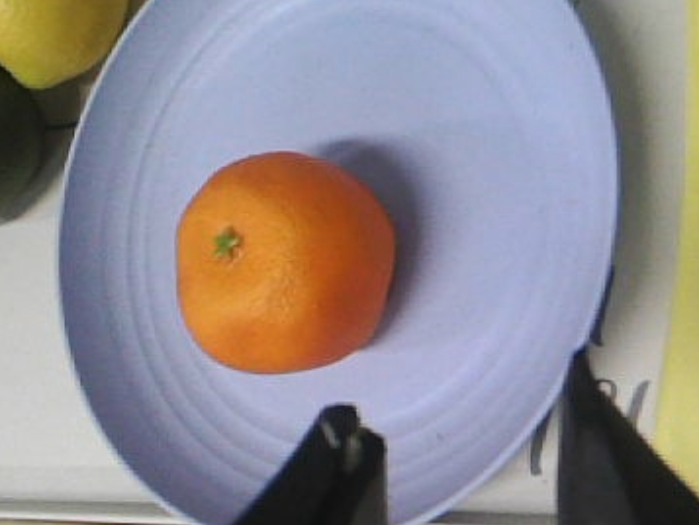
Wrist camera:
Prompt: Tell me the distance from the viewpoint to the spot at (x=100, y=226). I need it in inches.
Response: It's 15.2in away.

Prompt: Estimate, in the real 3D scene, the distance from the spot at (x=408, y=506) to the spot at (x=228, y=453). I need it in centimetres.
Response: That's roughly 8.6cm.

